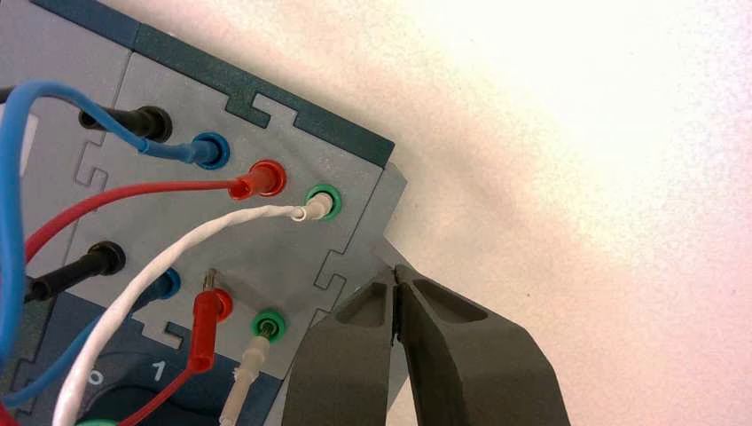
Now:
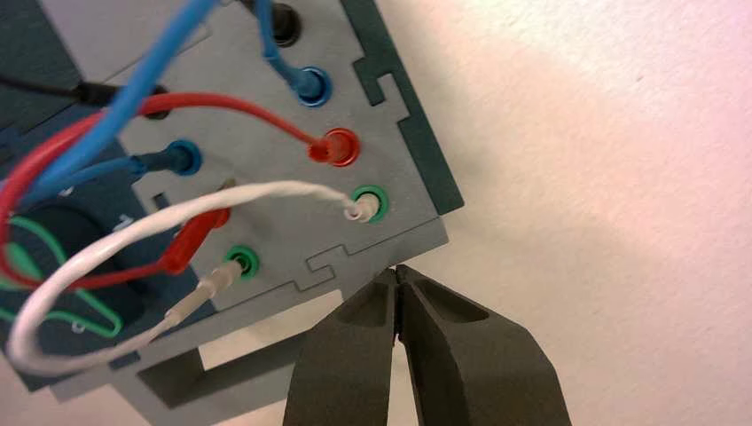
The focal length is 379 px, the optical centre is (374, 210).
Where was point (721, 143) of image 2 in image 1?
[580, 341]
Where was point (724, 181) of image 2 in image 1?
[577, 369]
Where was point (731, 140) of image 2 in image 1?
[587, 341]
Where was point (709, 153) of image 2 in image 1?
[571, 346]
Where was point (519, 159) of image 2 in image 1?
hidden
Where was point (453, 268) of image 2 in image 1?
hidden
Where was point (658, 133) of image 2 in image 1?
[538, 325]
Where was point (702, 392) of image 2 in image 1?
out of view
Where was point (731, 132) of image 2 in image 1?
[588, 335]
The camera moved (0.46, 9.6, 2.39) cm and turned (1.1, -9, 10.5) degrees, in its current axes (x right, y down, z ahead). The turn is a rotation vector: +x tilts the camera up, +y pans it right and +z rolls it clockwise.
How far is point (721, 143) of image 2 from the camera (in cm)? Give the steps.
In image 1: (580, 341)
Lens distortion: small
With the camera's turn undone = (580, 341) rotated by (-1.1, 9, -10.5) degrees = (691, 314)
Disparity in y = 314 − 143 = 171 px
Pixels from centre = 314 − 210 = 104 px
Depth = (focal length × move down − pixels from centre × move ahead) ÷ disparity = (379 × 9.6 − 104 × 2.39) ÷ 171 = (3638.4 − 248.56) ÷ 171 = 3389.84 ÷ 171 = 19.8 cm
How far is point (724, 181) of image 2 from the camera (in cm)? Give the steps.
In image 1: (577, 369)
Lens distortion: small
With the camera's turn undone = (577, 369) rotated by (-1.1, 9, -10.5) degrees = (694, 346)
Disparity in y = 346 − 181 = 165 px
Pixels from centre = 346 − 210 = 136 px
Depth = (focal length × move down − pixels from centre × move ahead) ÷ disparity = (379 × 9.6 − 136 × 2.39) ÷ 165 = (3638.4 − 325.04) ÷ 165 = 3313.36 ÷ 165 = 20.1 cm
